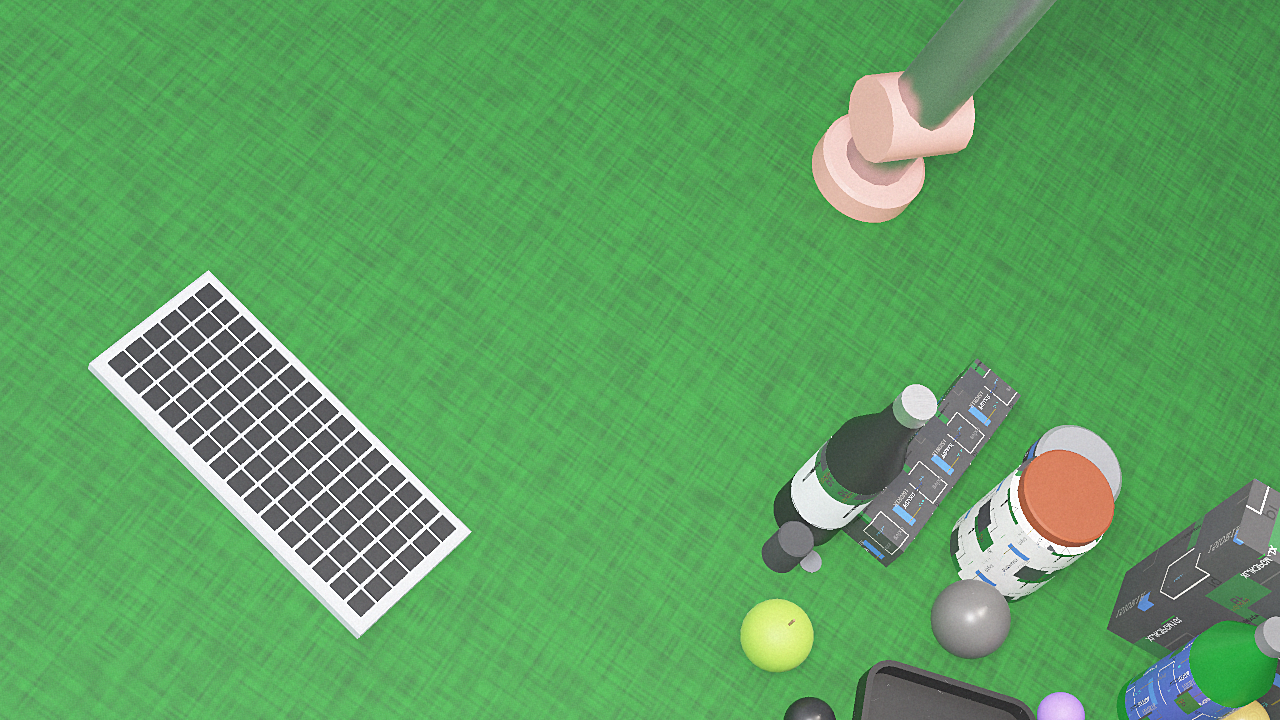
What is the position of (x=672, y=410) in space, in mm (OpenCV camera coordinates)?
(28, 43, 2128)

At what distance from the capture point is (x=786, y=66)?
7.637ft

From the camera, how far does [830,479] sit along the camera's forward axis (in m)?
2.02

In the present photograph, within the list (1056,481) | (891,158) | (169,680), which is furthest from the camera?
(891,158)

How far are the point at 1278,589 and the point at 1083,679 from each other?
20.2 centimetres

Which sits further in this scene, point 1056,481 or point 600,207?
point 600,207

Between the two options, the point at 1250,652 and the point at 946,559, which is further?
the point at 946,559

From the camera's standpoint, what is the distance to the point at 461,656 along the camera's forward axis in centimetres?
196.9

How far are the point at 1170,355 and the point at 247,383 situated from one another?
34.36 inches

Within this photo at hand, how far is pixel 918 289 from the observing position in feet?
7.44

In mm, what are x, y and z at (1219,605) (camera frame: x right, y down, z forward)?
(480, 203, 2077)

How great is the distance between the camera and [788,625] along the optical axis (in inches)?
79.24

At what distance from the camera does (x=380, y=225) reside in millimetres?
2113

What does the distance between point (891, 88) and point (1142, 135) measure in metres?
0.38

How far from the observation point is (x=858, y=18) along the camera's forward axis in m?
2.38

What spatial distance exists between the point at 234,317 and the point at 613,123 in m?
0.41

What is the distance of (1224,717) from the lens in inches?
81.25
